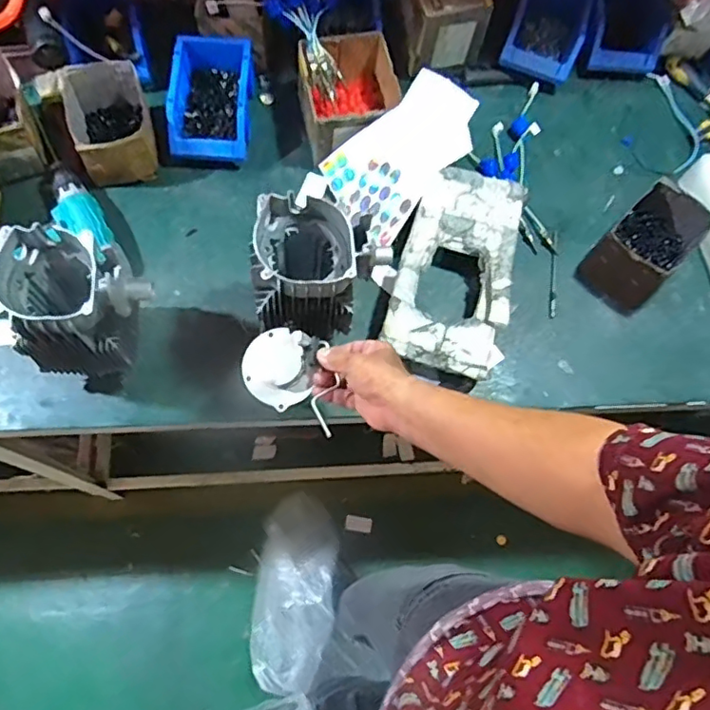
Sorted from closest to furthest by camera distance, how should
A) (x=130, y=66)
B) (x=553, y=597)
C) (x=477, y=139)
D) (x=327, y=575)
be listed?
1. (x=553, y=597)
2. (x=130, y=66)
3. (x=477, y=139)
4. (x=327, y=575)

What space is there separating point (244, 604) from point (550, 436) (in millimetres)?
1156

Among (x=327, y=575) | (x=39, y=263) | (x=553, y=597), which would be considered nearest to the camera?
(x=553, y=597)

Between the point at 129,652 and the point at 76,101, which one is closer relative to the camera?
the point at 76,101

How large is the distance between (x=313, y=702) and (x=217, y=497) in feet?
1.665

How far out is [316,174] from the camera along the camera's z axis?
0.922m

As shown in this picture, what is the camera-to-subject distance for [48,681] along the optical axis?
4.110 ft

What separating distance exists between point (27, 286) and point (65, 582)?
971 mm

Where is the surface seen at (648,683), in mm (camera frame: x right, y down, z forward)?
(116, 131, 227)

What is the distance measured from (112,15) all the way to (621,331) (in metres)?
0.916

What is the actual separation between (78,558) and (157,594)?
21.0cm

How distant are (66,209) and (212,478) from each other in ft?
2.444

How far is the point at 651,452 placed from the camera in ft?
1.120

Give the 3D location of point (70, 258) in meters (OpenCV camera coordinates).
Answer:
(-0.332, -0.111, 0.663)

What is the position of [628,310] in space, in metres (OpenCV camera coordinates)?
(0.420, -0.066, 0.918)

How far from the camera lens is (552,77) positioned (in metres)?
0.990

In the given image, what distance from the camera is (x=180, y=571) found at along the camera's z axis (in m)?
1.368

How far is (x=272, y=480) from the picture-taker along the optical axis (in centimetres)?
136.9

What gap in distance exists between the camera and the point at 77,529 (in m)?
1.341

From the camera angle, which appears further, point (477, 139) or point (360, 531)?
point (360, 531)

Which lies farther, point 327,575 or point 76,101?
point 327,575

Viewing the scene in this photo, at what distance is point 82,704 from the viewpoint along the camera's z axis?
125.9cm

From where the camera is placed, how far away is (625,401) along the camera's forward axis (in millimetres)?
852
